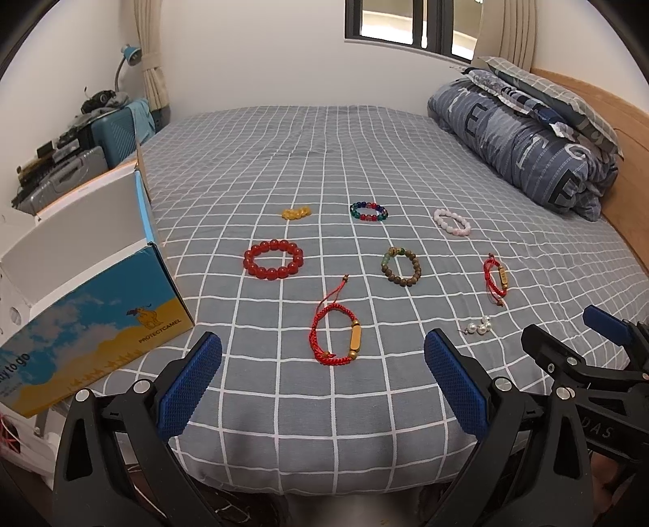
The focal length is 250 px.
Find the distance between point (194, 392) and the camera. Write numbers in words.
Answer: three inches
Which is the far one, point (168, 193) or point (473, 100)?
Answer: point (473, 100)
Say which is more distant from the camera: point (235, 91) or point (453, 268).
Answer: point (235, 91)
